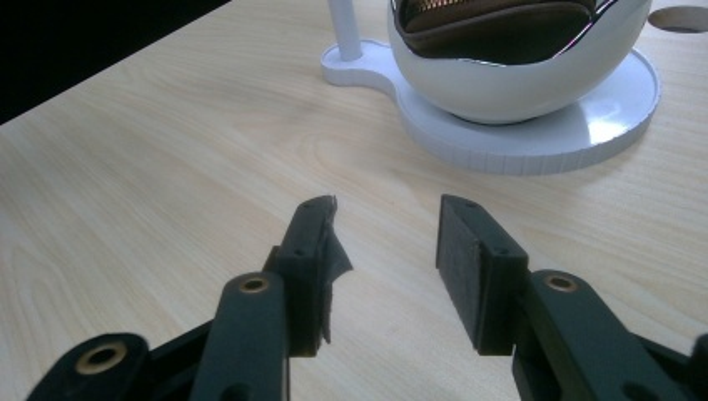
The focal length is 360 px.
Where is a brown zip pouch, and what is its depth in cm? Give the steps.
Location: (508, 32)
Opposite edges: (399, 32), (580, 32)
Size in the image = 580 - 399 = 181 px
True size ~ 8.0 cm
Depth = focal length * true size / size in the image = 360 * 8.0 / 181 = 15.9 cm
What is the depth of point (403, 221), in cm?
20.9
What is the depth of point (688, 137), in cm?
20.8
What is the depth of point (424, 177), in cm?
22.8
